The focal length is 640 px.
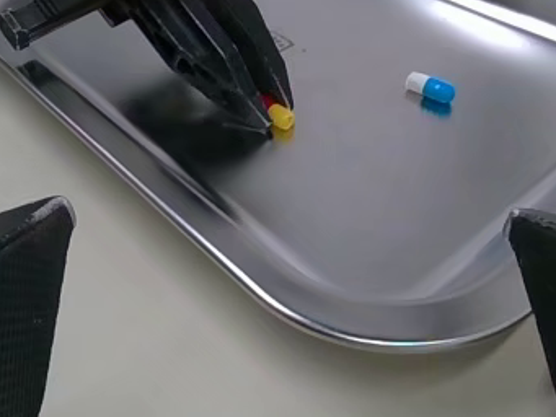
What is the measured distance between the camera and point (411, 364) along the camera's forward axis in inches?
6.44

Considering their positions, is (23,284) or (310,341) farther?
(310,341)

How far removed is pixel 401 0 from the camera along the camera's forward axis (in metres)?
0.294

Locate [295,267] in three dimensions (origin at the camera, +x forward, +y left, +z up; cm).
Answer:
(18.6, -0.5, -1.7)

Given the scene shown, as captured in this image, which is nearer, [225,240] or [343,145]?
[225,240]

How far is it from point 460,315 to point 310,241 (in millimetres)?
60

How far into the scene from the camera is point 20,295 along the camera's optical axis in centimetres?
7.8

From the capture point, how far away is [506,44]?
264 millimetres

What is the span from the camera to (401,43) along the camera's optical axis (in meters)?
0.268

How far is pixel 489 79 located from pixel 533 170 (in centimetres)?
5.2

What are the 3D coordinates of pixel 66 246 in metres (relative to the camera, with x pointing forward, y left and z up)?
(0.099, 0.034, -0.006)

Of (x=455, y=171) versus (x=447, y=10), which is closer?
(x=455, y=171)

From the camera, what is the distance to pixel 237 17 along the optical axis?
0.227 m

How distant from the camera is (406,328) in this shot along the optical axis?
14.3cm

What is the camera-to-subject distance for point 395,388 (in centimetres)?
15.9

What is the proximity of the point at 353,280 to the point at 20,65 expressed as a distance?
14.4 centimetres

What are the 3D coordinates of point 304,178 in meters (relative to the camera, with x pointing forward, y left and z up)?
(0.213, -0.008, 0.010)

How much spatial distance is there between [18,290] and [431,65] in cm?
21.3

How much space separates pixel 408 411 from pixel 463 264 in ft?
0.163

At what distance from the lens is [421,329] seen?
0.142 metres

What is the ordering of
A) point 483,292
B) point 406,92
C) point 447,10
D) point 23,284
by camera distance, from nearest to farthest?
point 23,284 → point 483,292 → point 406,92 → point 447,10

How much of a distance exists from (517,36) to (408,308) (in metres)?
0.169

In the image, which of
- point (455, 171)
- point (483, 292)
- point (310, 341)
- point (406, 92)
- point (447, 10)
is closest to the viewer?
point (483, 292)
